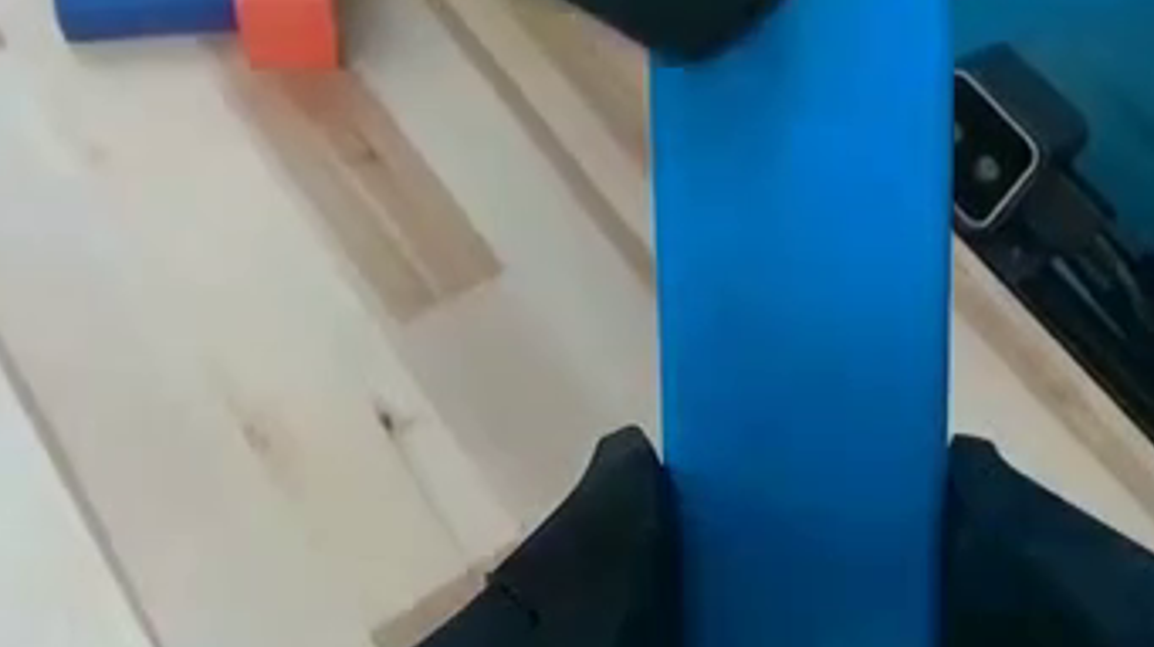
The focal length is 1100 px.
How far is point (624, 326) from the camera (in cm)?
33.7
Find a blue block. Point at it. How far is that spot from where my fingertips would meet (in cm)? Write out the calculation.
Where the fingertips would meet: at (796, 500), depth ≈ 11.0 cm
Blue block: at (800, 123), depth ≈ 8.9 cm
Forward = object depth - fingertip depth = 8.9 - 11.0 = -2.1 cm
Right of the fingertips ≈ -0.2 cm
Down from the fingertips ≈ -3.4 cm
Total distance = sqrt(forward^2 + right^2 + down^2) = sqrt((-2.1)^2 + (-0.2)^2 + (-3.4)^2) = 4.0 cm
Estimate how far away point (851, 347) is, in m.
0.090
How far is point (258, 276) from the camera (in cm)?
32.1
